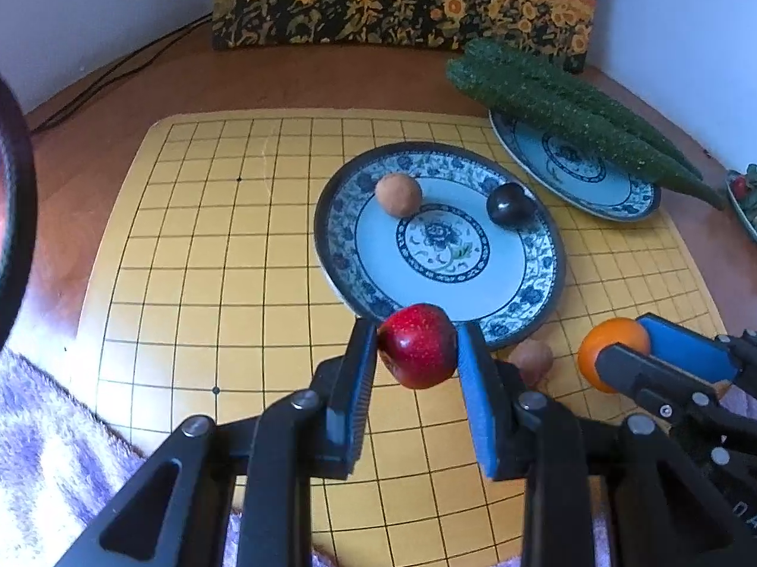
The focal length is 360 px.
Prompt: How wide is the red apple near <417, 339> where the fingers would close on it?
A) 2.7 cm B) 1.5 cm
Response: A)

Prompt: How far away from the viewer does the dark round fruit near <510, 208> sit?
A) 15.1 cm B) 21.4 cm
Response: B)

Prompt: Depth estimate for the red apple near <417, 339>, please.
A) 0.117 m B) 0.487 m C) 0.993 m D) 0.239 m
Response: A)

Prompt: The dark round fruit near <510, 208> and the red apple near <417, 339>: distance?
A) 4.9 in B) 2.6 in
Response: A)

